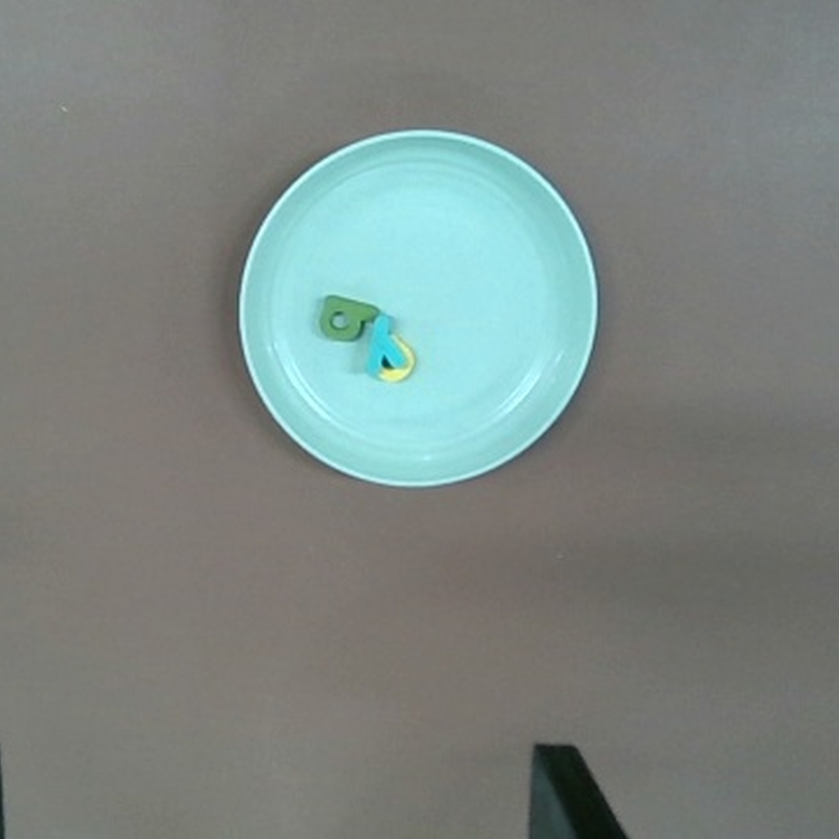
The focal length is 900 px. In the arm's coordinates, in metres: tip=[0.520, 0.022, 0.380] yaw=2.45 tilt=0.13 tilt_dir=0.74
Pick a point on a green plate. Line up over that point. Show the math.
Green plate: pixel (493, 245)
Spot straight below the gripper: (320, 379)
Offset right in the picture ~ 0.100 m
Offset up in the picture ~ 0.077 m
Picture right, in the arm's axes = (cos(yaw), sin(yaw)) = (cos(2.45), sin(2.45)) = (-0.770, 0.638)
Picture up, in the arm's axes = (-sin(yaw), cos(yaw)) = (-0.638, -0.770)
Move = offset right * picture right + offset up * picture up = 0.100 * (-0.770, 0.638) + 0.077 * (-0.638, -0.770) = (-0.126, 0.005) m
Goal = tip + move = (0.520, 0.022) + (-0.126, 0.005) = (0.394, 0.027) m
Distance to move = sqrt((-0.126)**2 + 0.005**2) = 0.126 m
Lined up before the move (within 0.02 m)? 0.126 >= 0.02, so no
